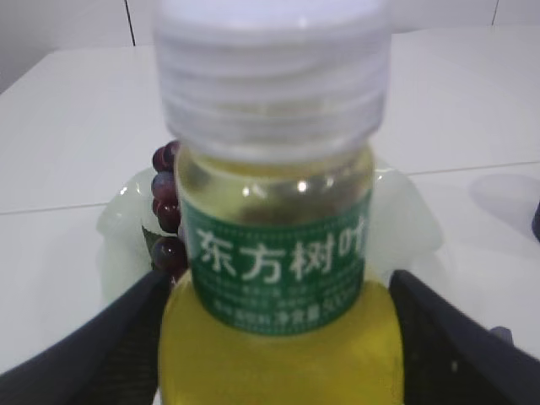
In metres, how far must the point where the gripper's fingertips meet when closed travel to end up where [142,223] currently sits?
0.19

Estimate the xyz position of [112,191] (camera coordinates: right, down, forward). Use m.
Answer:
(-0.151, 0.002, 0.399)

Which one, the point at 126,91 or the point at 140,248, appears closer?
the point at 140,248

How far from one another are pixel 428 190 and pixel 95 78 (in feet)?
1.84

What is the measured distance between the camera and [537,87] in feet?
1.96

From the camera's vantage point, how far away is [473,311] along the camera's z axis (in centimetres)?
26.5

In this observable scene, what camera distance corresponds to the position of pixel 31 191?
0.40 metres

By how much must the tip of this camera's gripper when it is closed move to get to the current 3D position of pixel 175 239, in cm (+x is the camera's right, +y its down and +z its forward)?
(-5.8, -0.2, 12.4)

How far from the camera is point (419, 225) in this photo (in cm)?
27.1

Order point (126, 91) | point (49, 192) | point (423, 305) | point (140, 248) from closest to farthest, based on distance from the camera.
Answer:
point (423, 305), point (140, 248), point (49, 192), point (126, 91)

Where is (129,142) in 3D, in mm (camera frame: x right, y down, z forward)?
(-164, -54, 488)

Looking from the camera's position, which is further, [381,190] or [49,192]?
[49,192]

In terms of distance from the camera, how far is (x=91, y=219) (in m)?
0.36

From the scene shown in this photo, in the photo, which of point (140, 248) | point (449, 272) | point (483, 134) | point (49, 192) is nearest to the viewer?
point (140, 248)

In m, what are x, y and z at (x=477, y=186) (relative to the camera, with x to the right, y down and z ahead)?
(0.192, -0.002, 0.387)

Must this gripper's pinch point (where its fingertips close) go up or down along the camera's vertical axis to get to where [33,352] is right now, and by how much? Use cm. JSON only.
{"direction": "down", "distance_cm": 6.6}

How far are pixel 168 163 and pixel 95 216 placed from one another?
6.28 inches

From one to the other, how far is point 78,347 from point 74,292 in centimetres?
23.7

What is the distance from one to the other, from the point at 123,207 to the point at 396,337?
0.23 meters

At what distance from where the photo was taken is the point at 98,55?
81.2cm

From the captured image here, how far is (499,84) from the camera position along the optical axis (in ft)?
1.99

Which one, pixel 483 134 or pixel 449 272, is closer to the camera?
pixel 449 272

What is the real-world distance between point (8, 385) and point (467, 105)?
0.58 metres

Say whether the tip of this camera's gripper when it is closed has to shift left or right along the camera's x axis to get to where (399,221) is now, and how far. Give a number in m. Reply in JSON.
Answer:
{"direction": "right", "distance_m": 0.087}

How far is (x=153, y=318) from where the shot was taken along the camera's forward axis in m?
0.10

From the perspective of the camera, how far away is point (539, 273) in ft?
0.95

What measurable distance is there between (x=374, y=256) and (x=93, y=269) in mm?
204
